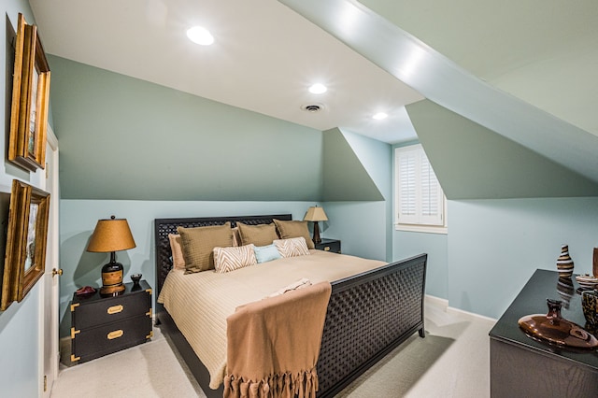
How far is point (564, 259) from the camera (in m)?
2.051
